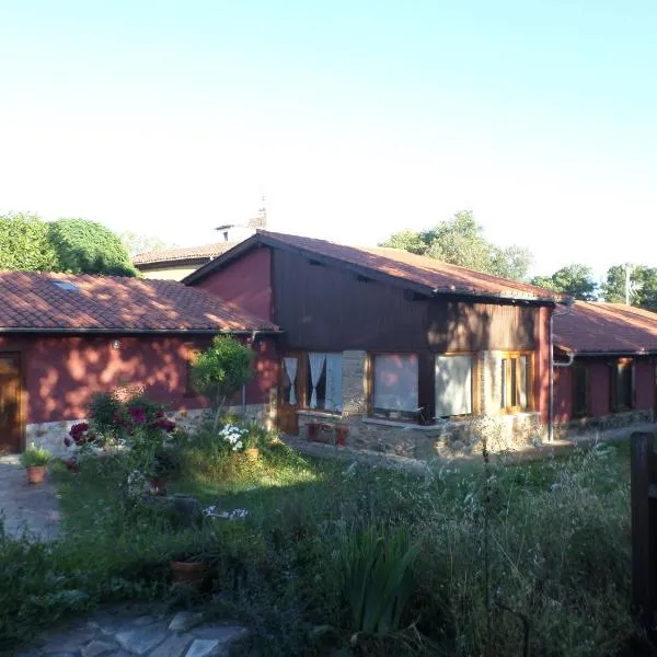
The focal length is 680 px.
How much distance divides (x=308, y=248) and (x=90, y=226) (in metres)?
17.5

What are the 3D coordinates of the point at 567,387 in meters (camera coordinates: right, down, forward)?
(6.16, 1.51, 17.38)

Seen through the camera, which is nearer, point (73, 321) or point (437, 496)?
point (437, 496)

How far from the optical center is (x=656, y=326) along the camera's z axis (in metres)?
23.5

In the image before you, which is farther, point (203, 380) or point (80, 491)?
point (203, 380)

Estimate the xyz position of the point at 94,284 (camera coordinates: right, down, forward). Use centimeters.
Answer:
(-592, -112, 1709)

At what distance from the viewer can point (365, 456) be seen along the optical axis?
1301cm

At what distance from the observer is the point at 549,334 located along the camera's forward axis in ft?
54.4

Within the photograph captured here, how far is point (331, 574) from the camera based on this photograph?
13.7 ft

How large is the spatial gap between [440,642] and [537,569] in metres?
0.77

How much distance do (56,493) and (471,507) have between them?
750cm

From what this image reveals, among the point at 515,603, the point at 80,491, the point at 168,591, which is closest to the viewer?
the point at 515,603

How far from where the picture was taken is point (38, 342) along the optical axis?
1343 centimetres

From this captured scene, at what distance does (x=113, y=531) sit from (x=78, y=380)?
7702 millimetres

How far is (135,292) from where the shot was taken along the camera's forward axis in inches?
676

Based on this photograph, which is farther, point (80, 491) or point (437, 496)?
point (80, 491)

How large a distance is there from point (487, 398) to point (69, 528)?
31.5 ft

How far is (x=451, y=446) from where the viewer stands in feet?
45.0

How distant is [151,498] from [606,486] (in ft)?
15.0

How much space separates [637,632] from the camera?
3.64m

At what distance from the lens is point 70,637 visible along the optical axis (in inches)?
164

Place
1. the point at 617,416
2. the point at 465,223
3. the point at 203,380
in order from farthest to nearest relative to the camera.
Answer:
1. the point at 465,223
2. the point at 617,416
3. the point at 203,380

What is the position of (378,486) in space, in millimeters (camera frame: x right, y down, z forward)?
(408, 1296, 5527)
